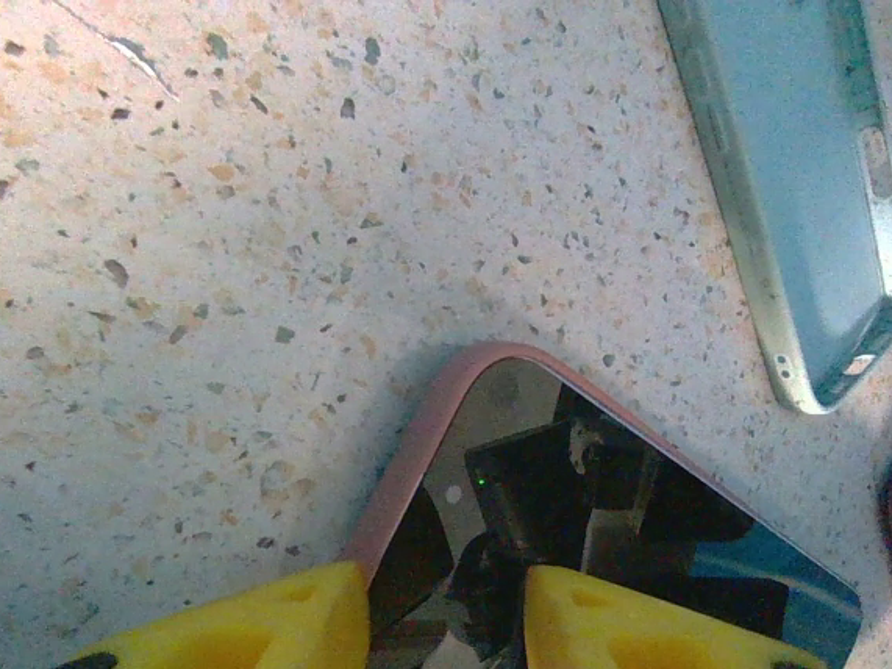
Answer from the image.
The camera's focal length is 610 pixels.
<question>The phone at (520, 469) right or left of gripper?</question>
<answer>right</answer>
<question>The phone is the destination. Which way should the pale blue-grey case at (774, 71) be pushed: left or right?</question>
<answer>left</answer>
<question>In the image, is the phone up or down from the pale blue-grey case at (774, 71)?</question>
<answer>down</answer>
<question>To get the pale blue-grey case at (774, 71) over to the phone, would it have to move closer to the camera or farther from the camera?</question>
<answer>closer</answer>
